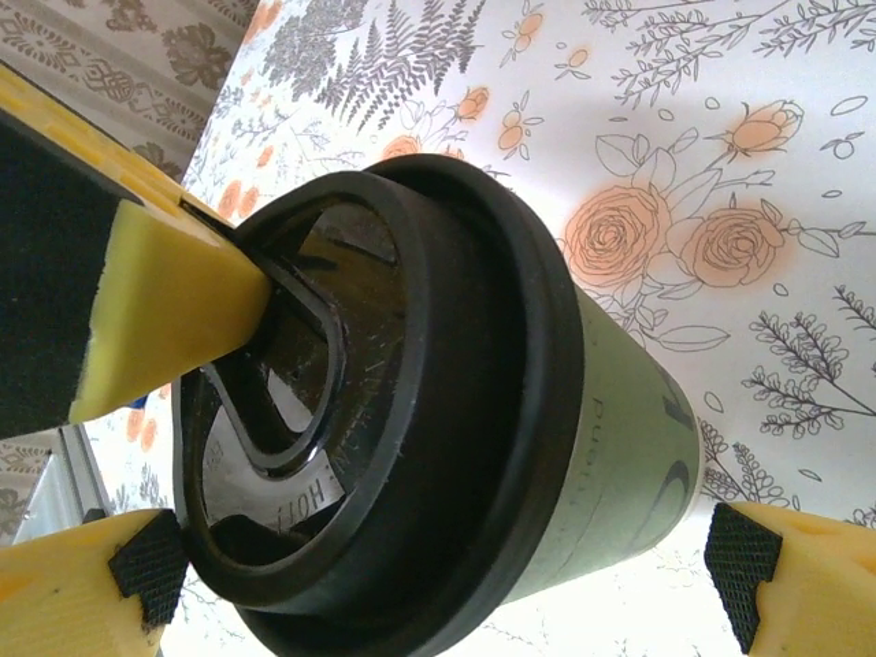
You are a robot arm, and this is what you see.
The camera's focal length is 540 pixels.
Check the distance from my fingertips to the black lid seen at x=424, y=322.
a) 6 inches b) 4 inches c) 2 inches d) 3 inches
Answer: c)
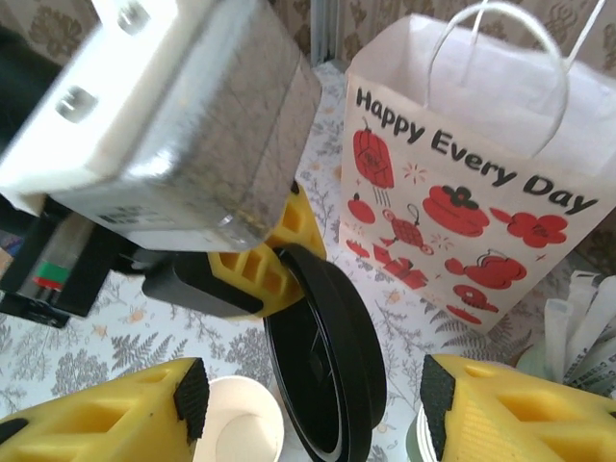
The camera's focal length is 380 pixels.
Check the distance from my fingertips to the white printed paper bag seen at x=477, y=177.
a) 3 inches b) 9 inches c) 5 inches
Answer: b)
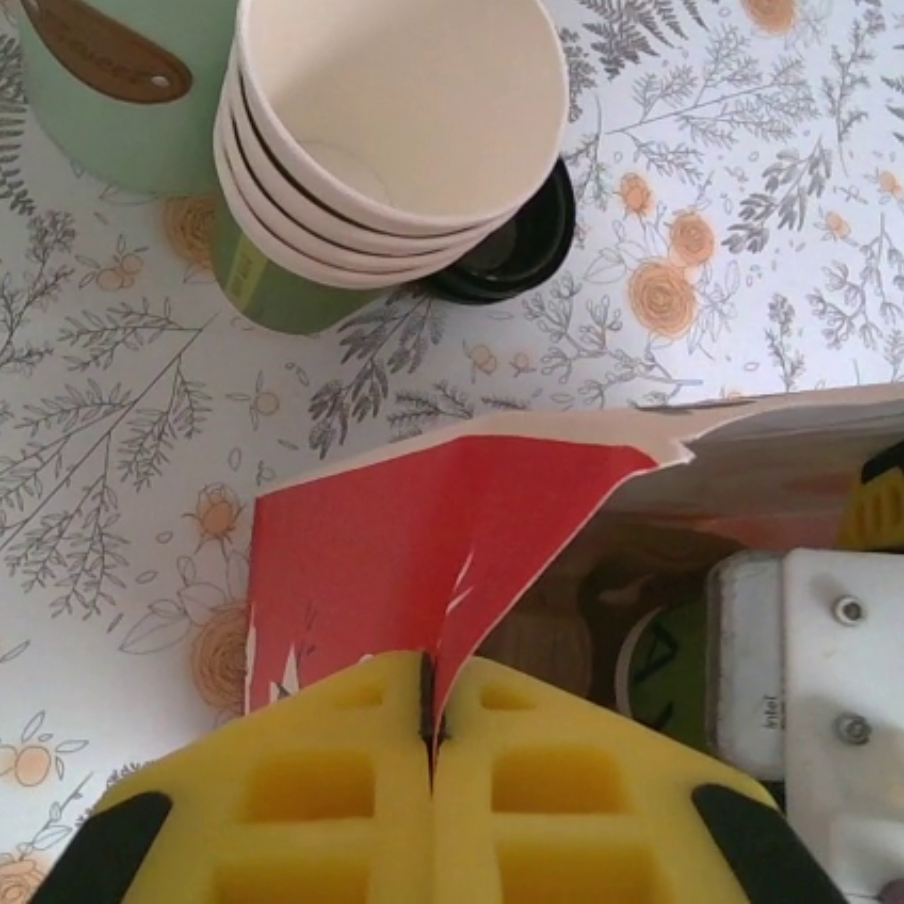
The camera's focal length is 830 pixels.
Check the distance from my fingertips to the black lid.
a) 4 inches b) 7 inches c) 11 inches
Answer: c)
